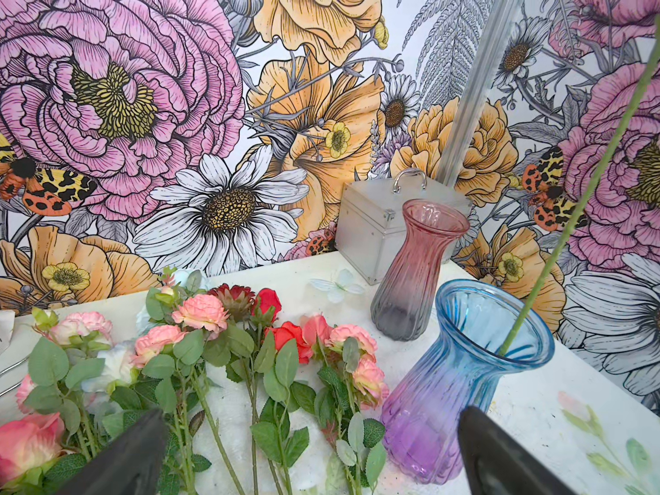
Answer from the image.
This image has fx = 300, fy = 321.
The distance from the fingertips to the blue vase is 24.7 centimeters.
